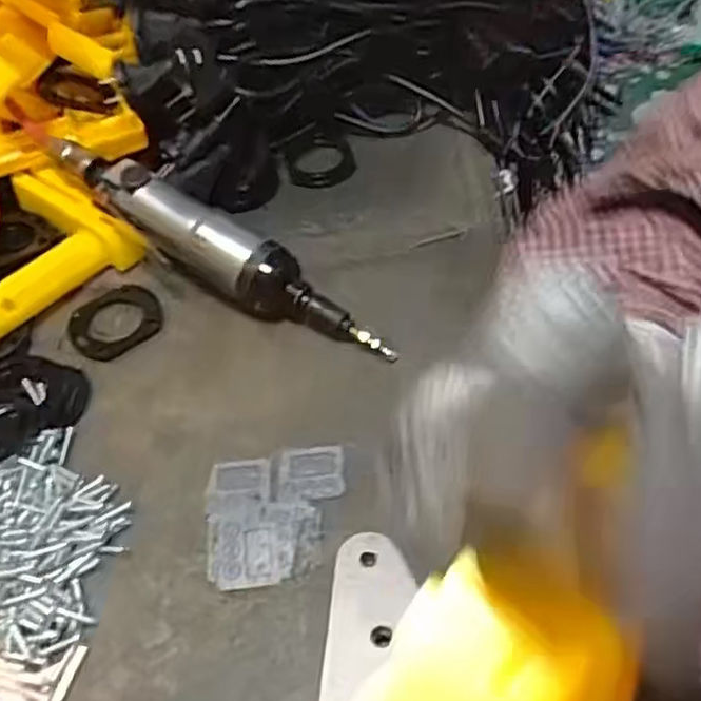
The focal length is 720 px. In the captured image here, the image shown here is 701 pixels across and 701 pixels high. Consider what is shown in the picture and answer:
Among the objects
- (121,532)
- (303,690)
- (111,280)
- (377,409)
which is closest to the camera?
(303,690)

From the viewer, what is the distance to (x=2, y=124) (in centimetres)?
50.8

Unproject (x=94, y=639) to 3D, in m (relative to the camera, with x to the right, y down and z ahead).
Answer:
(-0.118, 0.133, 0.322)

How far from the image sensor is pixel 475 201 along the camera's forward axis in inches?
19.51

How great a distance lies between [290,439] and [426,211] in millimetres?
194

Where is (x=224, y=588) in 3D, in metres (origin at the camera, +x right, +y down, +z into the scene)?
(-0.060, 0.113, 0.335)

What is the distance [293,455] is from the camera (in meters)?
0.377

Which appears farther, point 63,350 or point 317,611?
point 63,350

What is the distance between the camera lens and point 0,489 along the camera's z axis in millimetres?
355

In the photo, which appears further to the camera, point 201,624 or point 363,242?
point 363,242

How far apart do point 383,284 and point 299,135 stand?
15.4 cm

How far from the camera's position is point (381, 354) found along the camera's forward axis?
0.408 metres

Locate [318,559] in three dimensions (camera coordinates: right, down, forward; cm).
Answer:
(-1.5, 9.9, 34.0)

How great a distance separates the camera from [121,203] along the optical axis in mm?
443

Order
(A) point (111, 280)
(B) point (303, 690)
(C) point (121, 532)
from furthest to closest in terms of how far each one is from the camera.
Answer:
(A) point (111, 280)
(C) point (121, 532)
(B) point (303, 690)

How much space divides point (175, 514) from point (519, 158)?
0.353 metres

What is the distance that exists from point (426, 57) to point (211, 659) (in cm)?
42.7

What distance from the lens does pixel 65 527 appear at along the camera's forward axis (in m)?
0.350

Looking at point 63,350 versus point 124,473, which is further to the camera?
point 63,350

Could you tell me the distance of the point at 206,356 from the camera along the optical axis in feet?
1.383

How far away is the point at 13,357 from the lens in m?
0.416

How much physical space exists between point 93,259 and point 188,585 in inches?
8.98

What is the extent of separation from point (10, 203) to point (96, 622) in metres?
0.316
